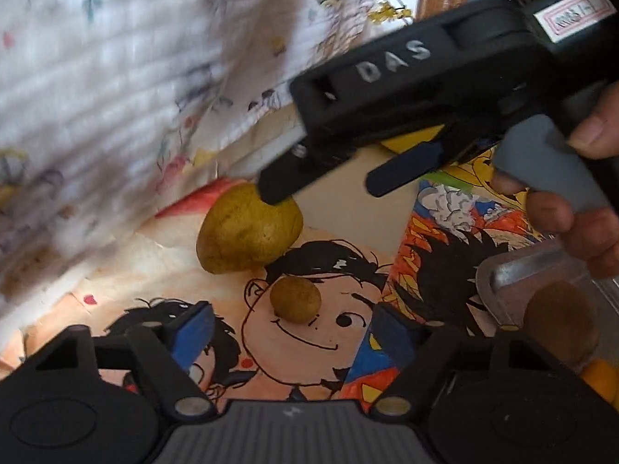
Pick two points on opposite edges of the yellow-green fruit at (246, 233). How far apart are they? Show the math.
Actual size ≈ 5.4 cm
Endpoints: (204, 218), (288, 249)
Apparent size = √((288 - 204)² + (249 - 218)²) = 90 px
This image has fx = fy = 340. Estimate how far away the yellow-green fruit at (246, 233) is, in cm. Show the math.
Distance from the camera = focal length × actual size / apparent size = 340 × 5.4 / 90 = 20.4 cm
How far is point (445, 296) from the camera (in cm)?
21.7
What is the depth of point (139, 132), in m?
0.125
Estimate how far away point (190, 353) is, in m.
0.113
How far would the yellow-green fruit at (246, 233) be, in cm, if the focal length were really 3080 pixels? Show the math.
Distance from the camera = focal length × actual size / apparent size = 3080 × 5.4 / 90 = 184.8 cm
